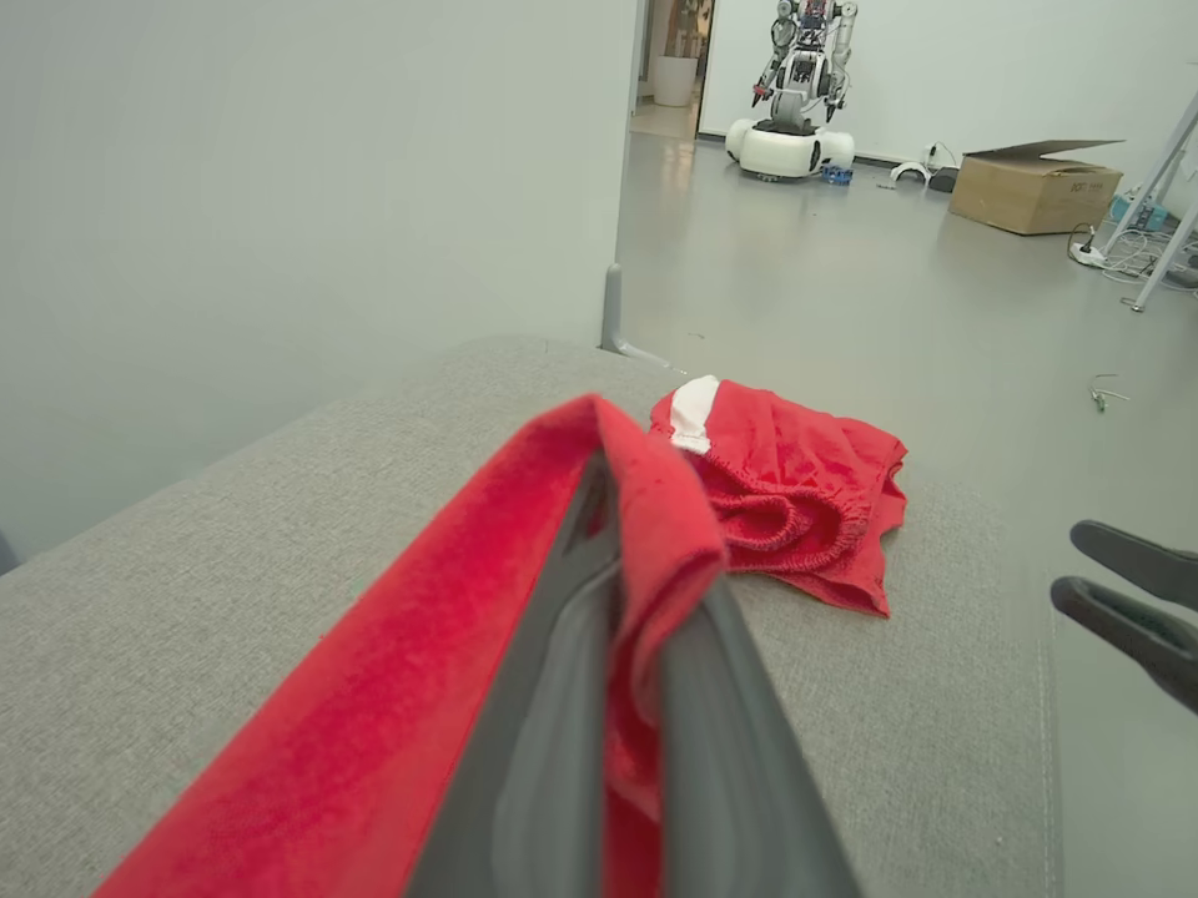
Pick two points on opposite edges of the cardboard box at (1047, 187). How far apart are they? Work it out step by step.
Actual size ~ 113.8 cm
Opposite edges: (952, 187), (1117, 187)
Size in the image = 1117 - 952 = 165 px
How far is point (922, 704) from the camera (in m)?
0.285
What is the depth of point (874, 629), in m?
0.316
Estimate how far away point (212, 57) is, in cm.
52.4
